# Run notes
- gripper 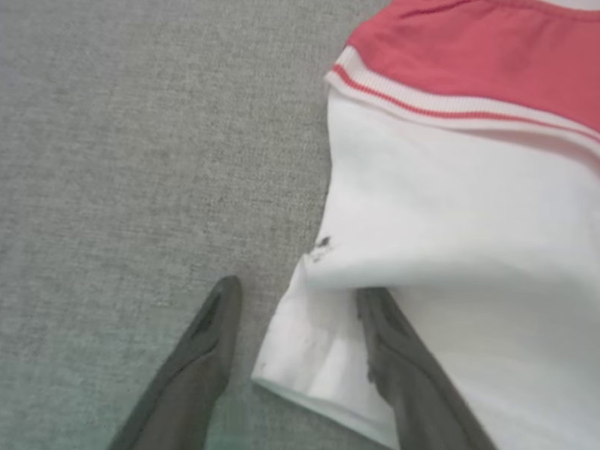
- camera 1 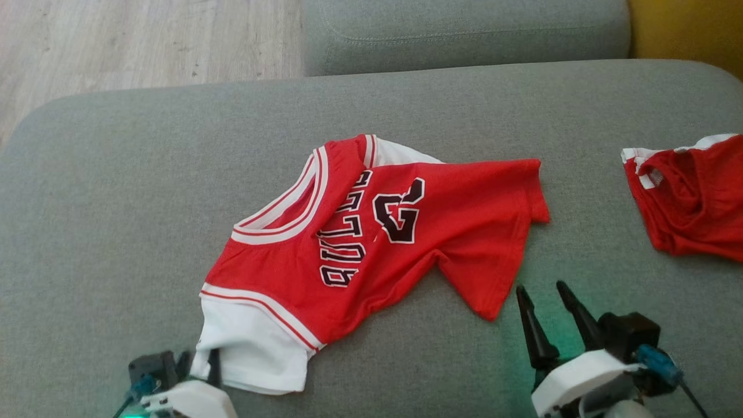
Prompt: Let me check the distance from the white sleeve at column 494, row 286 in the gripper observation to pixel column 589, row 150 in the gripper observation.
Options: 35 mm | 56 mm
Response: 56 mm

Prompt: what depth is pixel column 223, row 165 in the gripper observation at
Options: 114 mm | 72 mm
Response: 114 mm

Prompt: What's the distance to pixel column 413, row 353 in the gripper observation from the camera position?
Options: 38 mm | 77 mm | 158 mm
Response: 77 mm

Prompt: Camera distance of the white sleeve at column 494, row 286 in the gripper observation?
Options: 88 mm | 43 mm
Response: 88 mm

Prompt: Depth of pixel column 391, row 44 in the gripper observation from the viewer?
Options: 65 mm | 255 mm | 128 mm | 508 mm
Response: 128 mm

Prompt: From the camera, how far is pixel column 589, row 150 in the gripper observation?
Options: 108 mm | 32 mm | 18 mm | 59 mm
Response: 108 mm

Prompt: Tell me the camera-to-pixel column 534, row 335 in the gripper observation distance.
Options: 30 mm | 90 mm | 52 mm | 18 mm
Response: 90 mm

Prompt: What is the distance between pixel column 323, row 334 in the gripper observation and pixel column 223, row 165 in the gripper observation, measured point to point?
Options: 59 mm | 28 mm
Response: 59 mm

